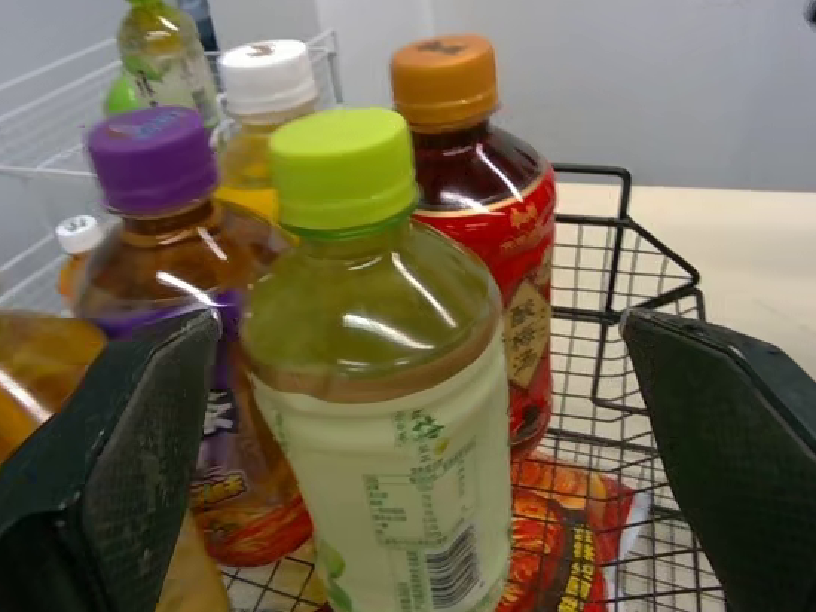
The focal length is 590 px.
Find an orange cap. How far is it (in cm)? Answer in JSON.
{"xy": [440, 76], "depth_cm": 16.2}
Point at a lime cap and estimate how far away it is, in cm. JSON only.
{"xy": [342, 162], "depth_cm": 11.6}
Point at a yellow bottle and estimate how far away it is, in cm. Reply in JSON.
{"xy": [269, 83], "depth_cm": 18.5}
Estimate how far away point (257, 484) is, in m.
0.186
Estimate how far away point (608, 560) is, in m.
0.270
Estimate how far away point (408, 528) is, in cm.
14.5
